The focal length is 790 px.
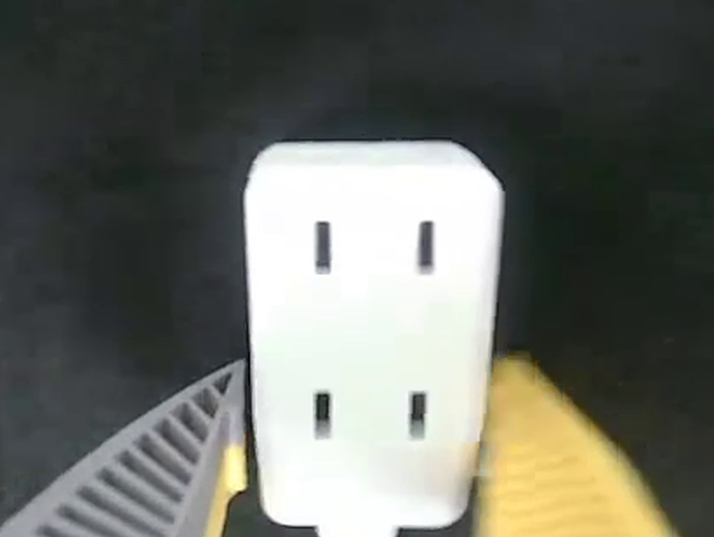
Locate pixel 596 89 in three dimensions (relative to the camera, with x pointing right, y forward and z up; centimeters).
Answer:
(3.2, 10.8, 2.4)

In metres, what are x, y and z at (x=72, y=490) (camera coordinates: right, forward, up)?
(-0.034, 0.091, -0.026)

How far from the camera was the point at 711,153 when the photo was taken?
0.11 m

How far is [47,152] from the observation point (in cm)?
11.1

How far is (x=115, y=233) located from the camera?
0.376 feet

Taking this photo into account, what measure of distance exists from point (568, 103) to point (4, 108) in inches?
3.07

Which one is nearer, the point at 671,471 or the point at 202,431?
the point at 202,431

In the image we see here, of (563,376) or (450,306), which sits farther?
(563,376)

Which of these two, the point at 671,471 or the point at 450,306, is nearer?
the point at 450,306

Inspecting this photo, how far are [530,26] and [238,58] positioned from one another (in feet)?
0.13

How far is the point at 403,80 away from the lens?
0.11 m

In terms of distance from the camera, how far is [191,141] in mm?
110

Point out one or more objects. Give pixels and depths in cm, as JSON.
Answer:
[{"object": "white outlet socket", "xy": [372, 327], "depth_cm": 9.9}]

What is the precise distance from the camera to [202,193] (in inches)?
4.43

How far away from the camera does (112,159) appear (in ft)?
0.36

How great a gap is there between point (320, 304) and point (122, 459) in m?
0.03

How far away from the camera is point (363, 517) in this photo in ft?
0.36
